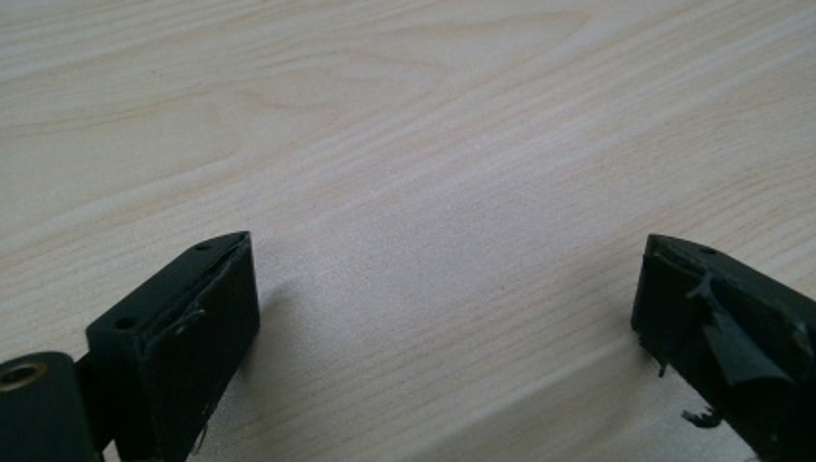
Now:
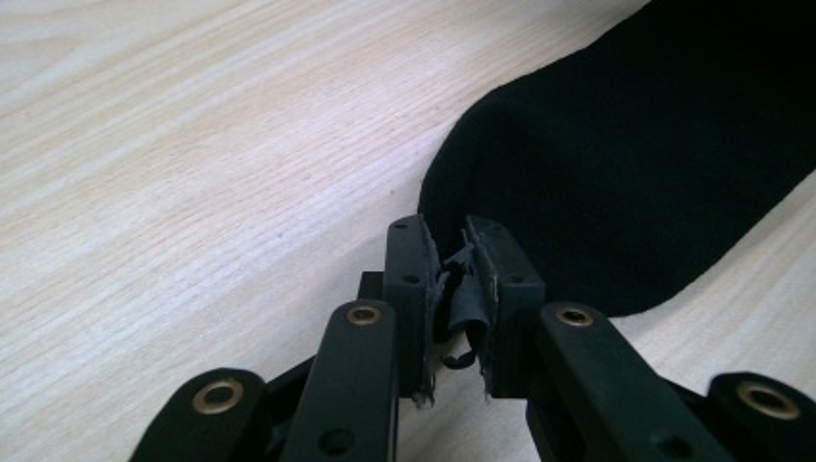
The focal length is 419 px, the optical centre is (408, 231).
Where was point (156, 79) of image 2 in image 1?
[671, 55]
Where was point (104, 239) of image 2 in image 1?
[679, 194]
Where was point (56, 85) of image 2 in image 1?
[583, 51]
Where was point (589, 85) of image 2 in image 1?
out of view
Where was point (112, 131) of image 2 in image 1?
[648, 96]
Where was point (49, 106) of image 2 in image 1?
[584, 68]
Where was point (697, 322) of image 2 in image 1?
out of view
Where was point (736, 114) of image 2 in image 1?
out of view
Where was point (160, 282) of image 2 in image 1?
[749, 243]
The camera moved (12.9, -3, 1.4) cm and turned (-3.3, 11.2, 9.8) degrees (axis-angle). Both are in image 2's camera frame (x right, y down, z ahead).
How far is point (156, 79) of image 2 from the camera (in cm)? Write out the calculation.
Same point in image 1: (671, 55)
Lens distortion: small
Without the rotation = (671, 55) rotated by (3.3, -11.2, -9.8) degrees = (542, 10)
Shift in x = 542 − 156 = 386 px
Pixels from centre = 542 − 408 = 134 px
Depth = (focal length × move right − pixels from centre × move ahead) / shift = (419 × 12.9 − 134 × 1.4) / 386 = (5405.1 − 187.6) / 386 = 5217.5 / 386 = 13.5 cm
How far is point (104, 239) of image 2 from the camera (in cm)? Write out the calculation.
Same point in image 1: (679, 194)
Lens distortion: small
Without the rotation = (679, 194) rotated by (3.3, -11.2, -9.8) degrees = (566, 139)
Shift in x = 566 − 104 = 462 px
Pixels from centre = 566 − 408 = 158 px
Depth = (focal length × move right − pixels from centre × move ahead) / shift = (419 × 12.9 − 158 × 1.4) / 462 = (5405.1 − 221.2) / 462 = 5183.9 / 462 = 11.2 cm
